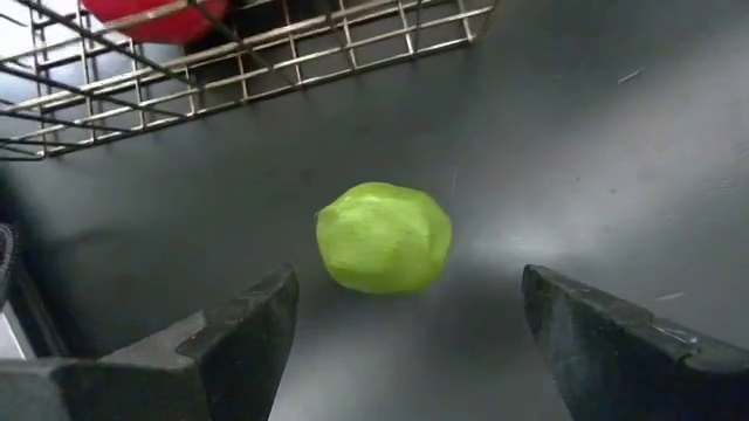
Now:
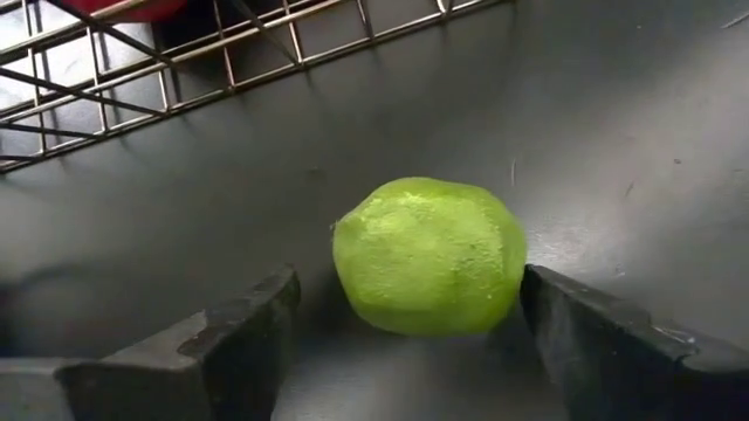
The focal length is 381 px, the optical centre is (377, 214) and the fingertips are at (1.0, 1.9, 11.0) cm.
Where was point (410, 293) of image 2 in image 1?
[367, 262]
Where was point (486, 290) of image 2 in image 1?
[417, 262]
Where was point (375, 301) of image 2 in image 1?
[343, 266]
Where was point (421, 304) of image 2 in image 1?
[374, 270]
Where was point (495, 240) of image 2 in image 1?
[424, 229]
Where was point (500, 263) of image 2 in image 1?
[426, 245]
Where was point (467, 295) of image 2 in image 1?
[404, 265]
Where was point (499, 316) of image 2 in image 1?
[426, 281]
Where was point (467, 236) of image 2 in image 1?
[405, 226]
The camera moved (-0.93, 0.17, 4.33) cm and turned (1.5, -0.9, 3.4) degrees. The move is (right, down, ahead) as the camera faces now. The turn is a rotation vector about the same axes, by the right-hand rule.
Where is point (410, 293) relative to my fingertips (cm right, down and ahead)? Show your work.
Match in image 1: (367, 262)
Lens distortion: small
Corrected for the turn = (367, 262) rotated by (-1.5, 0.9, -3.4) degrees = (376, 272)
Disparity in x = 376 - 410 = -34 px
Pixels from centre = 376 - 377 = -1 px
Depth = (focal length * move right - pixels from centre * move ahead) / disparity = (381 * (-0.93) - (-1) * 4.33) / (-34) = (-354.33 - (-4.33)) / (-34) = -350 / (-34) = 10.3 cm
Right of the camera = (x - centre x) * depth / focal length = (410 - 377) * 10.3 / 381 = 0.9 cm
Down from the camera = (y - centre y) * depth / focal length = (293 - 214) * 10.3 / 381 = 2.1 cm
Offset = (right, down, depth) - fingertips = (0.9, 2.1, 10.3) - (1.0, 1.9, 11.0) = (-0.1, 0.2, -0.7) cm
Is that point where the fingertips would close? yes
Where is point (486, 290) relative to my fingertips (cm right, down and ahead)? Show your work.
Match in image 1: (417, 262)
Lens distortion: small
Corrected for the turn = (417, 262) rotated by (-1.5, 0.9, -3.4) degrees = (426, 270)
Disparity in x = 426 - 486 = -60 px
Pixels from centre = 426 - 377 = 49 px
Depth = (focal length * move right - pixels from centre * move ahead) / disparity = (381 * (-0.93) - 49 * 4.33) / (-60) = (-354.33 - 212.17) / (-60) = -566.5 / (-60) = 9.4 cm
Right of the camera = (x - centre x) * depth / focal length = (486 - 377) * 9.4 / 381 = 2.7 cm
Down from the camera = (y - centre y) * depth / focal length = (290 - 214) * 9.4 / 381 = 1.9 cm
Offset = (right, down, depth) - fingertips = (2.7, 1.9, 9.4) - (1.0, 1.9, 11.0) = (1.7, 0.0, -1.6) cm
Is that point where the fingertips would close? yes
